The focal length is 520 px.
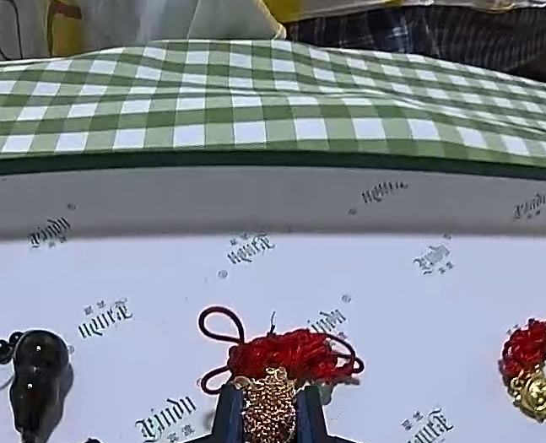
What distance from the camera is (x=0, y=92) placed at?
27.0cm

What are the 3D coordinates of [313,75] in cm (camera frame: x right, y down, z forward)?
(2.7, -9.9, 34.3)

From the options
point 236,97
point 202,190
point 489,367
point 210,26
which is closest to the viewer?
point 489,367

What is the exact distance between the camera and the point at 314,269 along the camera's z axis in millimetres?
188

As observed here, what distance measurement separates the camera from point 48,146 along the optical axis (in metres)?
0.236

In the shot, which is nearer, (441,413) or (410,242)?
(441,413)

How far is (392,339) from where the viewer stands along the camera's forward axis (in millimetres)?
169

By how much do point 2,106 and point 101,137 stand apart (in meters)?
0.075

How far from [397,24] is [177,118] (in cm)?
33.7

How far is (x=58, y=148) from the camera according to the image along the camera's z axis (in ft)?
0.770

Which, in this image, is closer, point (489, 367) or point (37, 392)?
point (37, 392)

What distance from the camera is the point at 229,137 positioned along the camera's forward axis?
0.804ft

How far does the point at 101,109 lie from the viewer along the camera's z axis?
0.262 meters

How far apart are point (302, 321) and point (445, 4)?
0.543 metres

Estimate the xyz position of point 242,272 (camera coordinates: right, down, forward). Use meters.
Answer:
(-0.011, 0.018, 0.183)

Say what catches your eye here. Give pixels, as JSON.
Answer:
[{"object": "bunched gold chain", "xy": [270, 434]}]

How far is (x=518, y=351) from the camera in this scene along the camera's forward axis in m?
0.157

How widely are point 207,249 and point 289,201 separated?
1.39 inches
